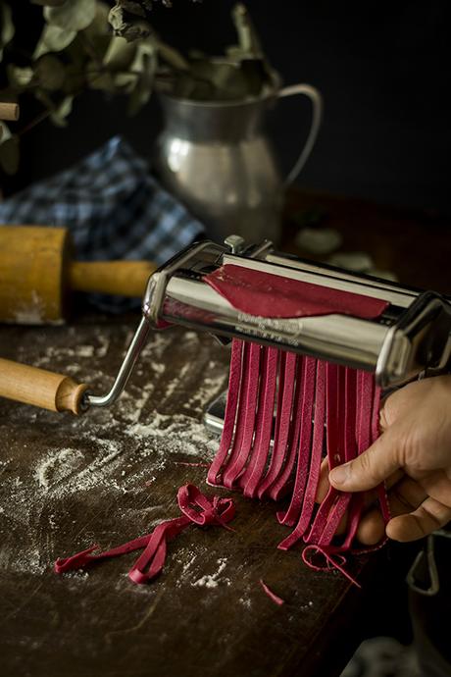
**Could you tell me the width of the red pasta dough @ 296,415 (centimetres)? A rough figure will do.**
Probably around 13 cm.

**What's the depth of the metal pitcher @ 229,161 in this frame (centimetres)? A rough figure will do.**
Around 142 cm.

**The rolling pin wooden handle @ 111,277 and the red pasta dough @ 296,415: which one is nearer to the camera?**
The closer one is the red pasta dough.

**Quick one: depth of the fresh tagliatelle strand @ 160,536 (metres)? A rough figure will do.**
It's 1.07 m away.

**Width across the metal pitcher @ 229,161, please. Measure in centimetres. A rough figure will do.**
My estimate is 19 cm.

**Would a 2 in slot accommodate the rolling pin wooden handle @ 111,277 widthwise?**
Yes.

